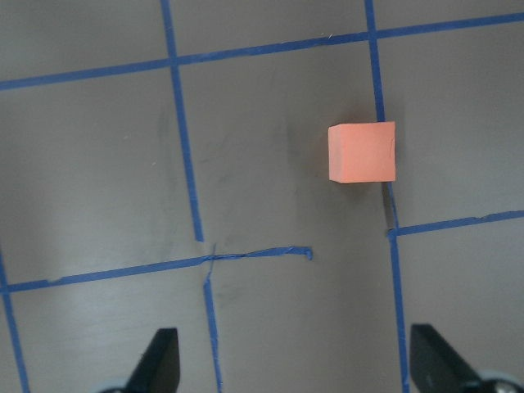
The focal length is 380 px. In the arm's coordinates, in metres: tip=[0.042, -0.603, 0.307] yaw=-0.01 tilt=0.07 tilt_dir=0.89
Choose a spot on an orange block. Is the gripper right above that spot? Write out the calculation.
Orange block: at (361, 147)
Going straight down, the gripper lands at: (264, 233)
Gap right in the picture ≈ 0.104 m
Gap up in the picture ≈ 0.098 m
Picture right, in the arm's axes = (cos(yaw), sin(yaw)) = (cos(-0.01), sin(-0.01)) = (1.000, -0.010)
Picture up, in the arm's axes = (-sin(yaw), cos(yaw)) = (0.010, 1.000)
Move = gap right × picture right + gap up × picture up = 0.104 × (1.000, -0.010) + 0.098 × (0.010, 1.000) = (0.105, 0.097) m
Target = tip + move = (0.042, -0.603) + (0.105, 0.097) = (0.147, -0.506) m
Distance to move = √(0.105² + 0.097²) = 0.143 m
Lined up (within 0.02 m)? 0.143 ≥ 0.02, so no
